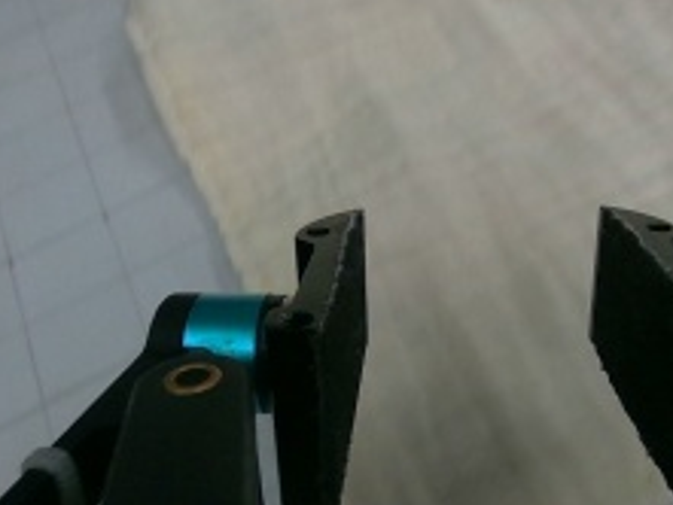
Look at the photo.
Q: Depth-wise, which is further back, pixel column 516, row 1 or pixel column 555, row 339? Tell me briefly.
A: Pixel column 516, row 1 is further away.
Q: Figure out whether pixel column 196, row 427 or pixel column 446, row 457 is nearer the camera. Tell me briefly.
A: Closer: pixel column 196, row 427
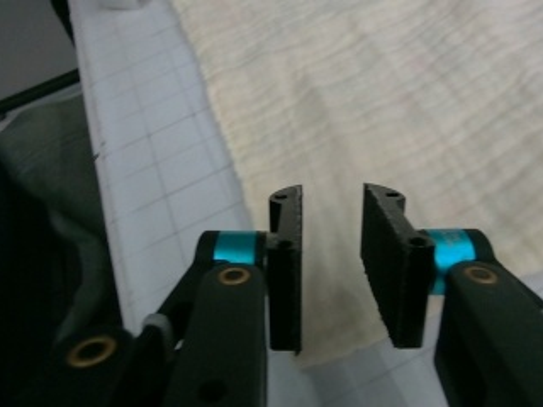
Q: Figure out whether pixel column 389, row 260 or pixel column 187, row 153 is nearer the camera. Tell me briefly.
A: Closer: pixel column 389, row 260
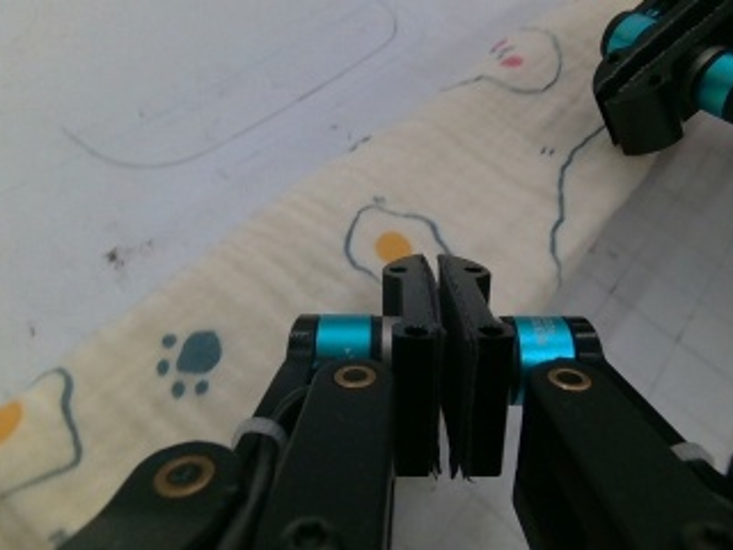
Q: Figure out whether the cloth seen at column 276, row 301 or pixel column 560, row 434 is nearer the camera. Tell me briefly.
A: Closer: pixel column 560, row 434
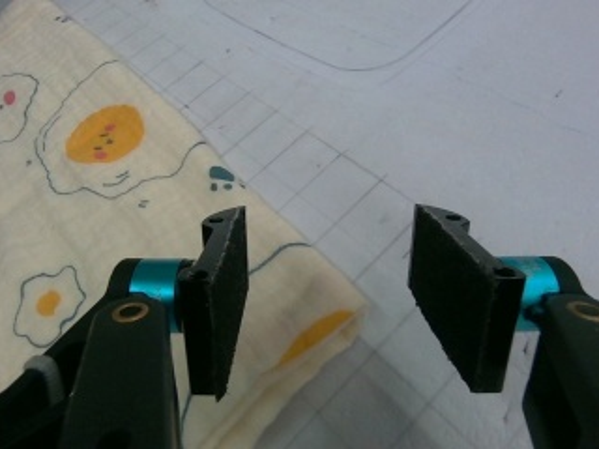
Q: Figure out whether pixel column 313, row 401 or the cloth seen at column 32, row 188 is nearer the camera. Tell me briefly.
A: Closer: pixel column 313, row 401
